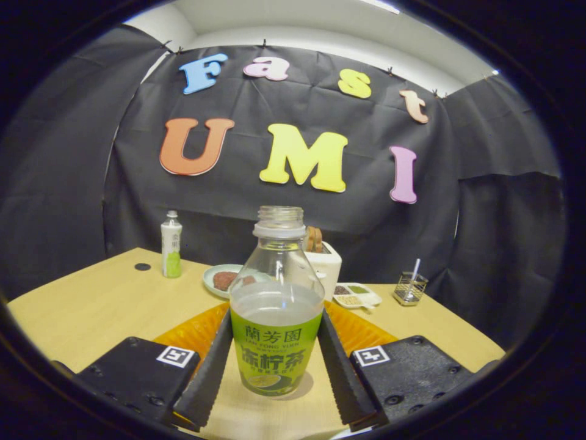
**Question:** Which is nearer in depth, the bottle at pixel (277, 317) or the white toaster at pixel (325, 263)? Reply in plain English.
**Answer:** In the depth comparison of the bottle at pixel (277, 317) and the white toaster at pixel (325, 263), the closer one is the bottle.

**Question:** Which is nearer in depth, the surface at (419, 321) or the orange ribbed coaster at pixel (198, 333)? Reply in plain English.
**Answer:** In the depth comparison of the surface at (419, 321) and the orange ribbed coaster at pixel (198, 333), the closer one is the orange ribbed coaster at pixel (198, 333).

**Question:** Which is nearer in depth, the surface at (375, 168) or the surface at (271, 273)? Reply in plain English.
**Answer:** In the depth comparison of the surface at (375, 168) and the surface at (271, 273), the closer one is the surface at (271, 273).

**Question:** Which is nearer in depth, the surface at (324, 82) or the surface at (199, 266)? Reply in plain English.
**Answer:** In the depth comparison of the surface at (324, 82) and the surface at (199, 266), the closer one is the surface at (199, 266).

